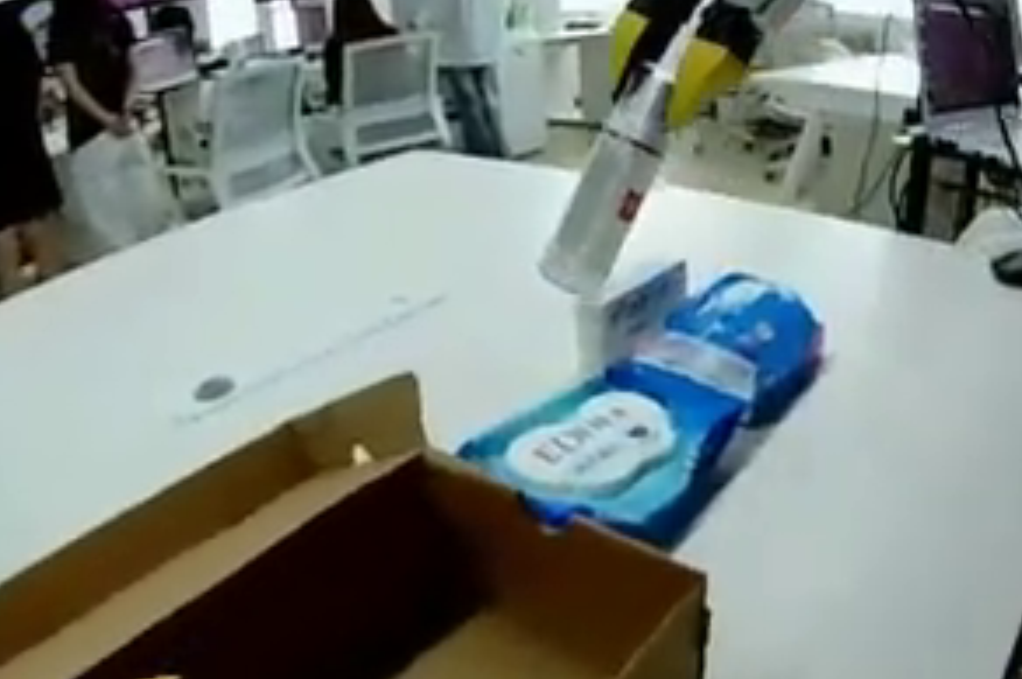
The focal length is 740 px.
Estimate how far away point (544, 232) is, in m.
0.88
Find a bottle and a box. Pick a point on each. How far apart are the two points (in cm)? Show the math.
Bottle: at (631, 145), depth ≈ 34.6 cm
Box: at (428, 677), depth ≈ 32.1 cm
Difference across the image ≈ 27.1 cm
Depth difference = 34.6 − 32.1 = 2.5 cm
Distance = √(difference across the image² + depth difference²) = √(27.1² + 2.5²) = 27.2 cm
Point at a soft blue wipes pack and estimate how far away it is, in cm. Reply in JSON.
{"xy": [624, 449], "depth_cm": 43.0}
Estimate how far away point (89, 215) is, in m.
2.22
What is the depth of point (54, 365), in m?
0.63
